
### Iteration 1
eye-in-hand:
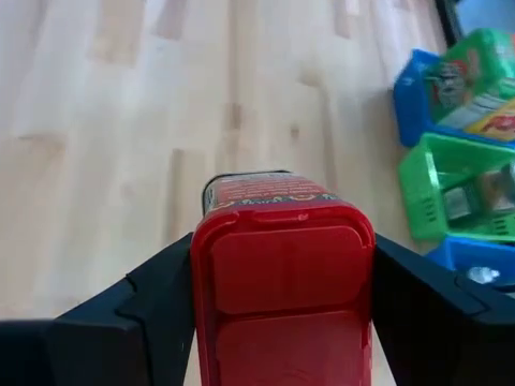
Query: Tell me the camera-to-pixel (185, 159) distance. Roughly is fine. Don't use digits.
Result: three hundred twenty-five millimetres

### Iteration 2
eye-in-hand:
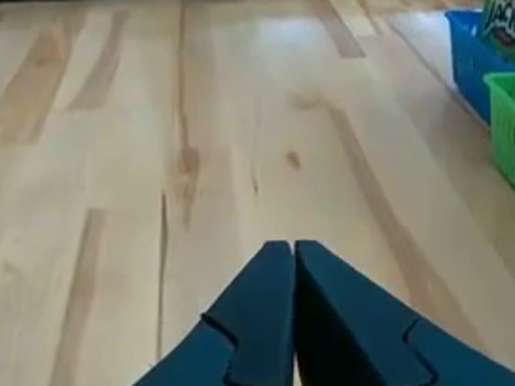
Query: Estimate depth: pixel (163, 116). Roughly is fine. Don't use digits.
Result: four hundred fifty-three millimetres
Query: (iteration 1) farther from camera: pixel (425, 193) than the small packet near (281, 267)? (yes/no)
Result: yes
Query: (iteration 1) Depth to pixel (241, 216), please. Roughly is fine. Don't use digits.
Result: eighty-two millimetres
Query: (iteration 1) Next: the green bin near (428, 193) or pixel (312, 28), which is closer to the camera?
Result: the green bin near (428, 193)
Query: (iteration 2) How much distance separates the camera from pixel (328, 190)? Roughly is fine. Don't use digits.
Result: three hundred seventy-six millimetres
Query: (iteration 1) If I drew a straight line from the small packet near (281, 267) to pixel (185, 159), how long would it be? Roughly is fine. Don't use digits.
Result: two hundred fifty-seven millimetres
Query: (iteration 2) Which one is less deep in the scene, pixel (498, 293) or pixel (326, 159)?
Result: pixel (498, 293)
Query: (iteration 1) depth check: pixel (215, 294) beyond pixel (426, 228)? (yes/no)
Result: no
